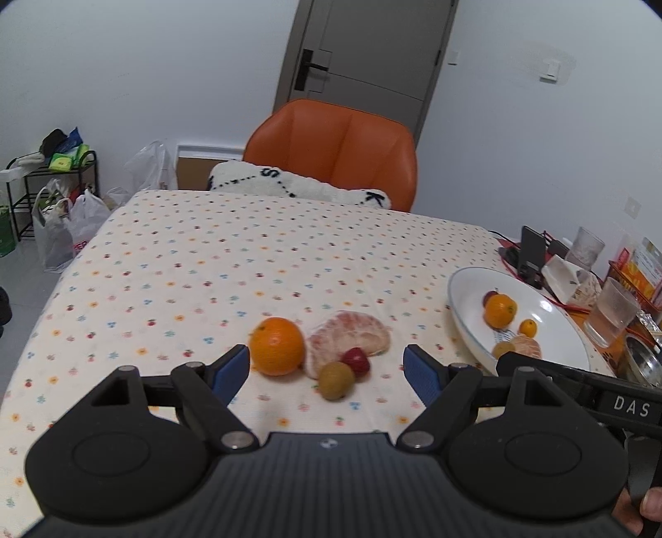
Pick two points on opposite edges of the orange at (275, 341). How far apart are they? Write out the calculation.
Actual size ~ 4.4 cm
Edges: (272, 317), (281, 376)
Size in the image = sqrt((281 - 272)**2 + (376 - 317)**2) = 60 px
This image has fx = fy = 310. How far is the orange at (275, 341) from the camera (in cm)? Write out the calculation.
Distance = focal length * actual size / size in the image = 310 * 4.4 / 60 = 22.7 cm
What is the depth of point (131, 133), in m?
1.309
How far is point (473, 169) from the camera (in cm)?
129.4
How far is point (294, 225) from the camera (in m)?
0.435
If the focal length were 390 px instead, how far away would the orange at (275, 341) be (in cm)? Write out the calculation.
Distance = focal length * actual size / size in the image = 390 * 4.4 / 60 = 28.6 cm
